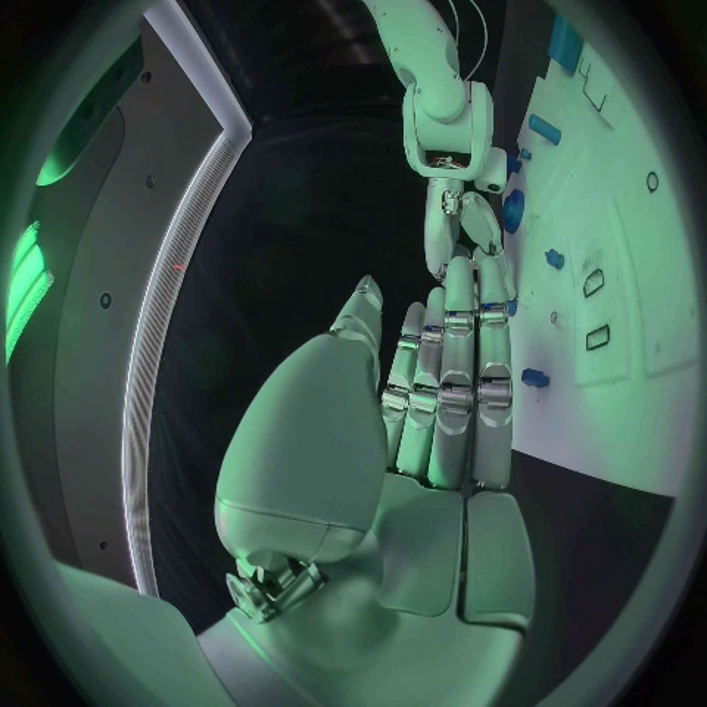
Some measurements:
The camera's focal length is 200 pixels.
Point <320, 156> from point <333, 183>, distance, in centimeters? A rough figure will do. roughly 24 cm
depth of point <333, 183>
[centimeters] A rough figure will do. Looks like 79 cm.
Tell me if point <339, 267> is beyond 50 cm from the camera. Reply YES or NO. YES
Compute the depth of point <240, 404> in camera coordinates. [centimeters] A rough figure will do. Roughly 74 cm from the viewpoint.
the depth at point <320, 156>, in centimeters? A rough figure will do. It's roughly 85 cm from the lens.
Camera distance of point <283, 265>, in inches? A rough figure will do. Depth: 31 in.
